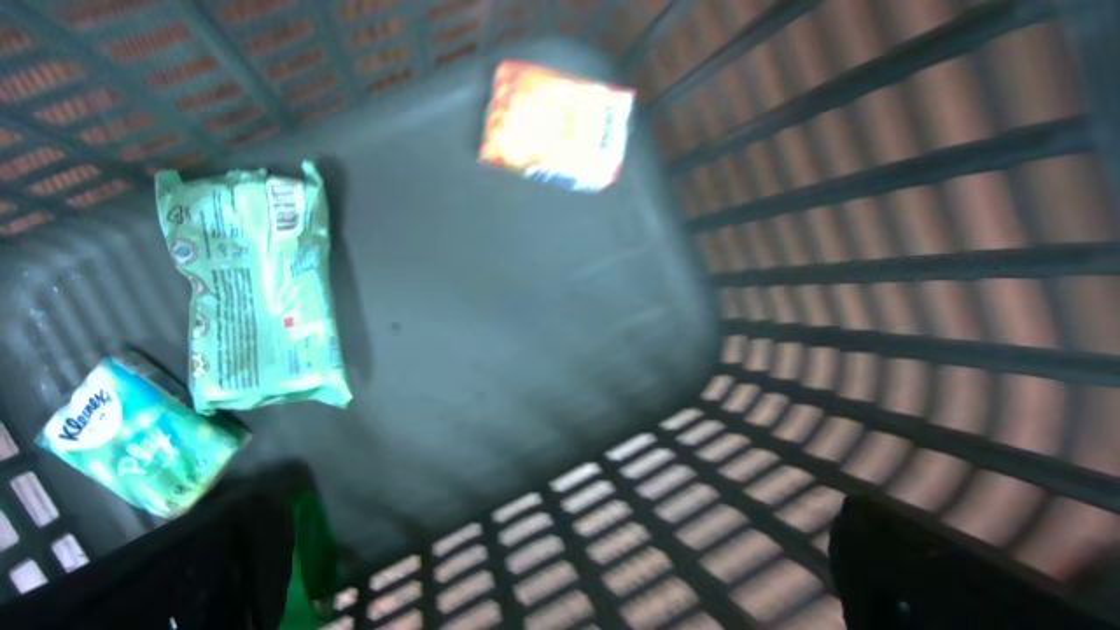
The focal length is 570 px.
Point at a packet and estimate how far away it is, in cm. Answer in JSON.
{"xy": [242, 219], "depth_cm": 27.0}
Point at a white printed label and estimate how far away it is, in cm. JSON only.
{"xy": [282, 189], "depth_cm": 27.4}
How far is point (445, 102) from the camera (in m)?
0.307
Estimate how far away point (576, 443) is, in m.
0.334
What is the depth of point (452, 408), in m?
0.320
